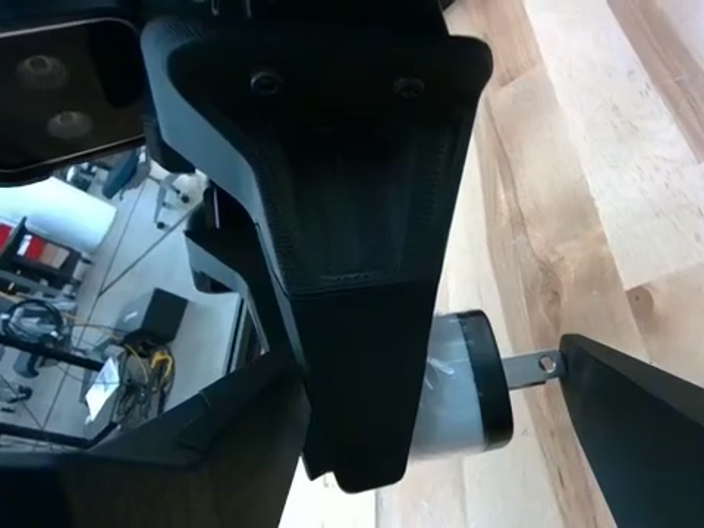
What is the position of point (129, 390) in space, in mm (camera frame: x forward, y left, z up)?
(3061, 1368, -787)

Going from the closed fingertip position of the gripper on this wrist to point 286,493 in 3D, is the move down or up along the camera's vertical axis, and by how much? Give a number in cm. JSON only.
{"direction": "down", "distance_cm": 2.3}

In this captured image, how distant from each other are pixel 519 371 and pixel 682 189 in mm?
142

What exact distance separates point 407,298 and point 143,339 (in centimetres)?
327.8

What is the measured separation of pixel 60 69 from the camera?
0.112m

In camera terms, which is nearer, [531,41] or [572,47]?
[572,47]

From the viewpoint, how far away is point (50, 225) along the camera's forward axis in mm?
5621

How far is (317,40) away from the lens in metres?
0.076

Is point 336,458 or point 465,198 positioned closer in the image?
point 336,458

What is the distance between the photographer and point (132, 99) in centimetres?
12.9

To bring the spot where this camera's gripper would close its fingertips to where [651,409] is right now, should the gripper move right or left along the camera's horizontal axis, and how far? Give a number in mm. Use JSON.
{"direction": "right", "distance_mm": 26}

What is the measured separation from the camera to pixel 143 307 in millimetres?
3065

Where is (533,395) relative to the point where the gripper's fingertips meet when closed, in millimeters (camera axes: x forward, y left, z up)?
(89, -58, -36)

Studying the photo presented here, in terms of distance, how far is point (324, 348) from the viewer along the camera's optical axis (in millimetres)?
78

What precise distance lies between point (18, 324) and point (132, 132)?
11.282ft

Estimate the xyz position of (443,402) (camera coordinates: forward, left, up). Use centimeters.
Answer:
(9.2, -1.8, -2.7)

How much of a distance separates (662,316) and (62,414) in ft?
13.365

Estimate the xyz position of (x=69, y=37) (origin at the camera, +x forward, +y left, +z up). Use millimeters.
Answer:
(107, 60, 48)

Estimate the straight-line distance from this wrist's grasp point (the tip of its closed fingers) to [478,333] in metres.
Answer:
0.015

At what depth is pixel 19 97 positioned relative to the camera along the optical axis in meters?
0.113

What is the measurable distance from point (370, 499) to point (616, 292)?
155 millimetres

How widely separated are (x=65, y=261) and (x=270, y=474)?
6520 mm

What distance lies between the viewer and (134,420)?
9.385 ft

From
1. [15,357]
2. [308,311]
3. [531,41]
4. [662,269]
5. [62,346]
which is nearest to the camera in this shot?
[308,311]

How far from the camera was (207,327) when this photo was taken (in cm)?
277.2

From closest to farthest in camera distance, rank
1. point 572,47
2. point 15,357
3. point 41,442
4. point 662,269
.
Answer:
point 662,269 → point 572,47 → point 41,442 → point 15,357

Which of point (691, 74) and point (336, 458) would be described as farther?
point (691, 74)
